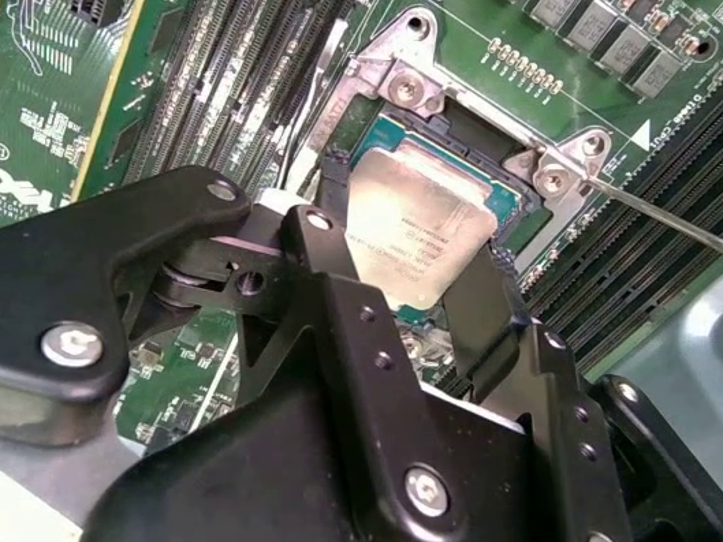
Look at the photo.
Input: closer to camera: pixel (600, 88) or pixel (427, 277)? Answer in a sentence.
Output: The nearer to the camera, of pixel (600, 88) and pixel (427, 277), is pixel (600, 88).
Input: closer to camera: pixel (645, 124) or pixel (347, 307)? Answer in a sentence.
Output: The nearer to the camera, of pixel (645, 124) and pixel (347, 307), is pixel (347, 307).
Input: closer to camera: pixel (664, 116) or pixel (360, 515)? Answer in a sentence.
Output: The nearer to the camera, of pixel (664, 116) and pixel (360, 515), is pixel (360, 515).
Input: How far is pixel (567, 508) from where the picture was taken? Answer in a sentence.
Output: From where the picture was taken, pixel (567, 508) is about 7.1 centimetres away.
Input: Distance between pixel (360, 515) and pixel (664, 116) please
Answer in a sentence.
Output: Measured in 3D, the distance from pixel (360, 515) to pixel (664, 116) is 12.8 centimetres.
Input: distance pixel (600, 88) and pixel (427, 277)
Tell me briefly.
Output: Straight-line distance, pixel (600, 88) to pixel (427, 277): 6.7 centimetres.
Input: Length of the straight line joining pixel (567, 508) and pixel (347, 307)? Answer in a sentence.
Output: Between pixel (567, 508) and pixel (347, 307), the distance is 4.1 centimetres.
